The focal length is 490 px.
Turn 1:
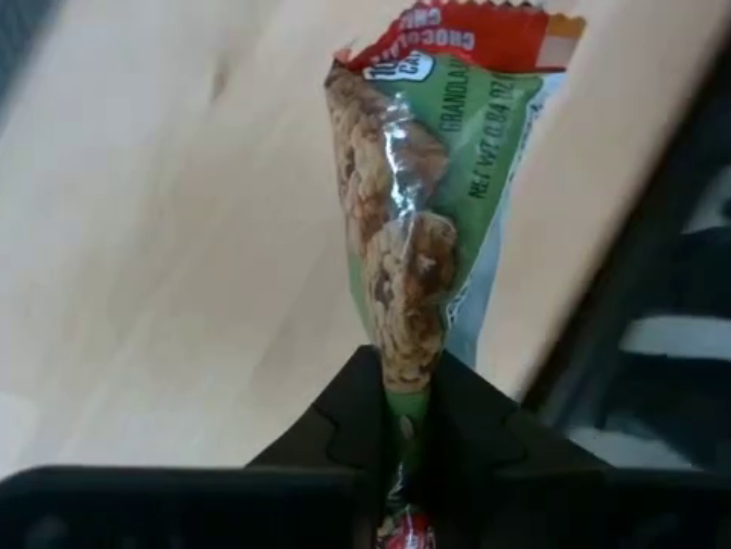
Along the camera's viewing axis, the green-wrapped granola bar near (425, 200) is 7.9 centimetres out.
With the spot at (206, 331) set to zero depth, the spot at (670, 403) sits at 6.4 centimetres.
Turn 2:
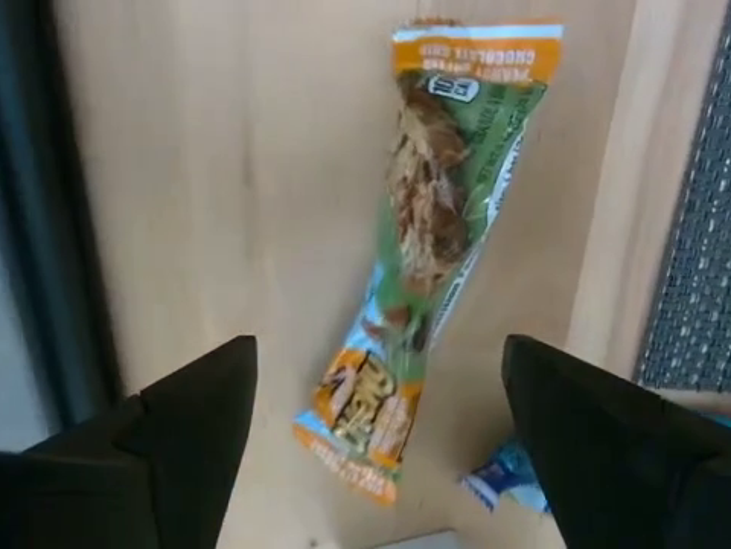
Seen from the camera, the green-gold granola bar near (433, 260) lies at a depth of 12.2 centimetres.
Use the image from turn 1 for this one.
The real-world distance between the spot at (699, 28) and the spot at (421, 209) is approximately 19.7 centimetres.
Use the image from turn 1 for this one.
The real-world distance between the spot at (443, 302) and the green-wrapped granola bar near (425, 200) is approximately 1.6 centimetres.
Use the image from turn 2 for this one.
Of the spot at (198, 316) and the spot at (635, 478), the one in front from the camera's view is the spot at (635, 478).
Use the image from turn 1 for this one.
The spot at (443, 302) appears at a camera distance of 7.9 centimetres.
